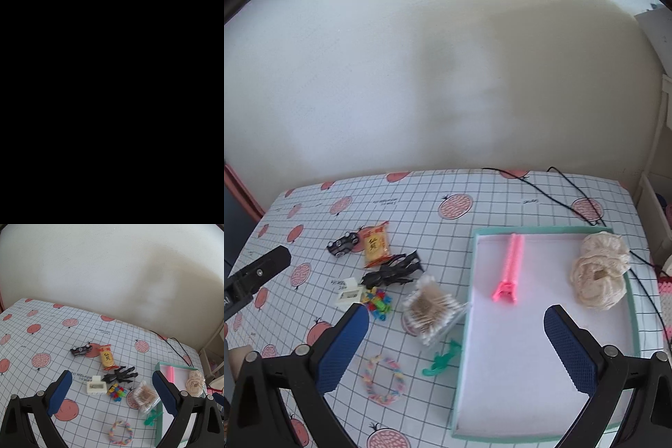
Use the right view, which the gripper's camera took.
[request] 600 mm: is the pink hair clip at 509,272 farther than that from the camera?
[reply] No.
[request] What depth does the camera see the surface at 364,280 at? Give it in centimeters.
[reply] About 32.1 cm.
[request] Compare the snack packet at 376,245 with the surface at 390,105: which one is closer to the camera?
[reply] The snack packet at 376,245.
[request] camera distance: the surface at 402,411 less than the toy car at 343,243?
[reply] Yes.
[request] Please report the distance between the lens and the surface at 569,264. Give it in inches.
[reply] About 11.0 in.
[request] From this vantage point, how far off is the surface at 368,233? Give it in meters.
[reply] About 0.388 m.
